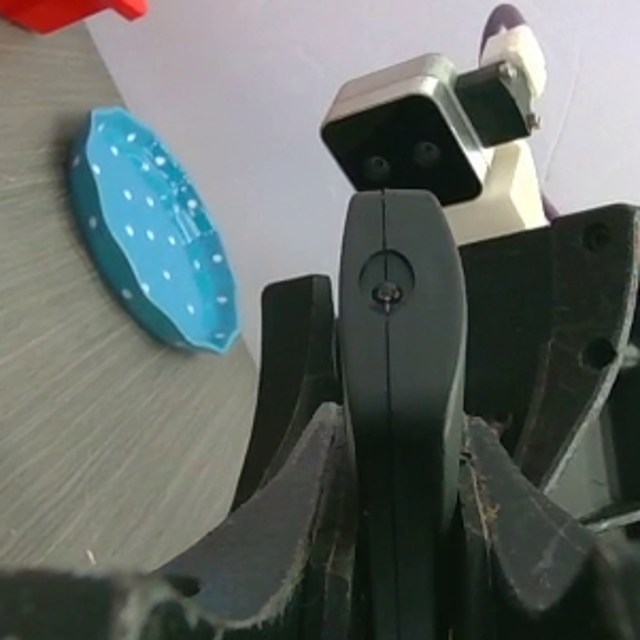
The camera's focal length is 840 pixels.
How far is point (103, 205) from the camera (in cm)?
53.1
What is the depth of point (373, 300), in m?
0.093
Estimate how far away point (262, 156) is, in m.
0.750
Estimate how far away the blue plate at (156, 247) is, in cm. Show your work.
True size ≈ 18.1 cm
Edges: (90, 122), (210, 349)
Size in the image = sqrt((210 - 90)^2 + (349 - 122)^2) = 257 px
Depth = focal length * true size / size in the image = 840 * 18.1 / 257 = 59.2 cm
